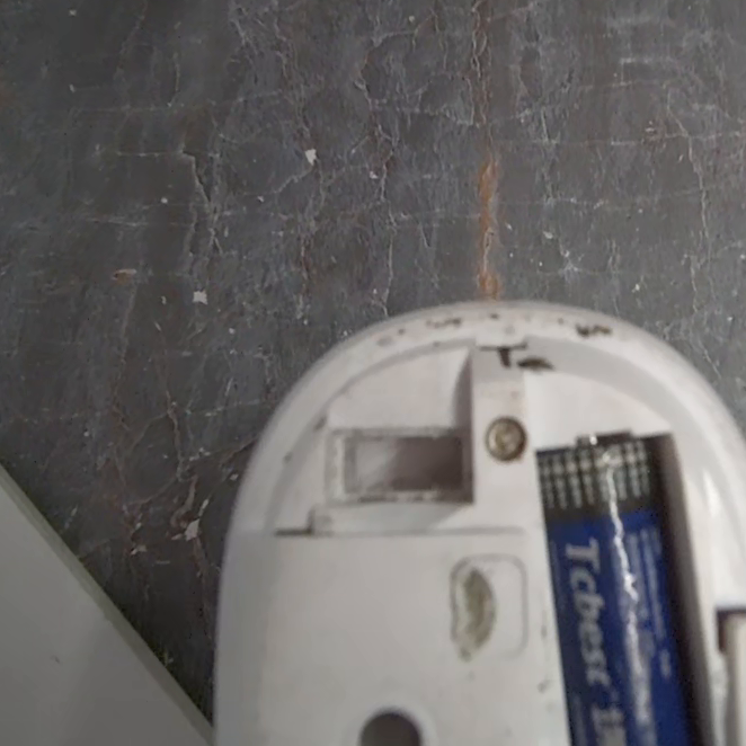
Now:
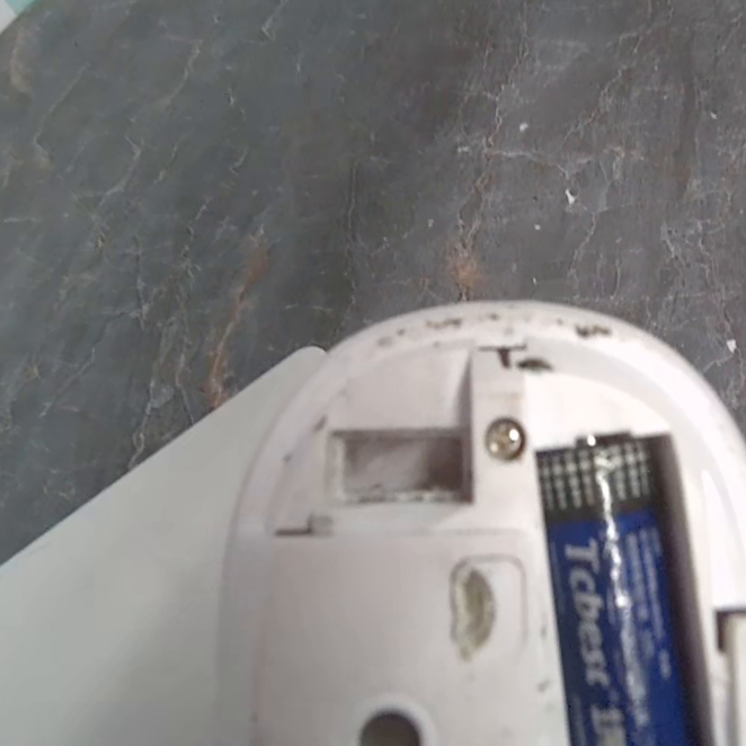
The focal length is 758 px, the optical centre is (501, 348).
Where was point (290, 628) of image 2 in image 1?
moved
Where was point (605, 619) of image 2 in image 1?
moved
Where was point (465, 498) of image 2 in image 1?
moved
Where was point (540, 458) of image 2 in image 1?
moved
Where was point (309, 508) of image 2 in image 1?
moved
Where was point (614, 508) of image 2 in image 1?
moved
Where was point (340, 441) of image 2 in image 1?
moved
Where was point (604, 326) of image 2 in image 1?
moved
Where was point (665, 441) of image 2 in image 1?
moved
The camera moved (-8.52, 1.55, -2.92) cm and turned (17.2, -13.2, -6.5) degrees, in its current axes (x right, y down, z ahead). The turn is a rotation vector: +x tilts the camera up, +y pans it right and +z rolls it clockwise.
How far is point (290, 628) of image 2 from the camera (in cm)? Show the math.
Same point in image 1: it moved, so can't triangulate
Depth ≈ 6.9 cm
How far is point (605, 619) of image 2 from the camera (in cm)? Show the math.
Same point in image 1: it moved, so can't triangulate
Depth ≈ 7.1 cm
